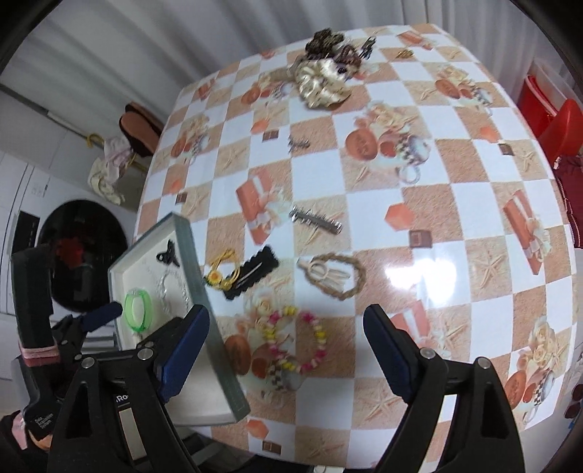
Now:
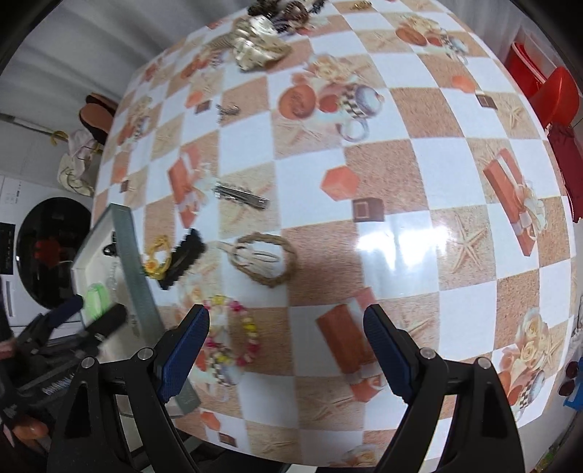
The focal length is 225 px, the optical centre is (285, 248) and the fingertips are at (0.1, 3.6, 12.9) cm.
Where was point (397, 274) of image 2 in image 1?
[441, 289]
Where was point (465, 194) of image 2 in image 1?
[489, 227]
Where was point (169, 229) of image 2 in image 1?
[237, 244]
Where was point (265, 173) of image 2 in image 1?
[338, 203]
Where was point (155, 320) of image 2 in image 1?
[213, 330]
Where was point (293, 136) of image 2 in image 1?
[360, 175]
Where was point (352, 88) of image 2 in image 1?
[406, 137]
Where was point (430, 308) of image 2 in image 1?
[464, 316]
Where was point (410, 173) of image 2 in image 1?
[451, 211]
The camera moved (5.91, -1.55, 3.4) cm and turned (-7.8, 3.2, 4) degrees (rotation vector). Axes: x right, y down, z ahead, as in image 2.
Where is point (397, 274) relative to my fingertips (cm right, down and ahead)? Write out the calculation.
Match in image 1: (441, 289)
Lens distortion: too large to triangulate
Depth ≈ 15.9 cm
Right of the camera ≈ 8.7 cm
Down from the camera ≈ 2.0 cm
From the fingertips = (right, down, depth) − fingertips = (8.7, 2.0, 15.9) − (0.1, 3.6, 12.9) = (8.6, -1.6, 3.0) cm
Between the fingers? no
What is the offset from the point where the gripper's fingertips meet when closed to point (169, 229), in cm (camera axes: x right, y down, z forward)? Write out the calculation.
Match in image 1: (237, 244)
Lens distortion: too large to triangulate
Depth ≈ 23.8 cm
Right of the camera ≈ -13.6 cm
Down from the camera ≈ -2.2 cm
From the fingertips = (right, down, depth) − fingertips = (-13.6, -2.2, 23.8) − (0.1, 3.6, 12.9) = (-13.7, -5.8, 10.9) cm
Between the fingers? no
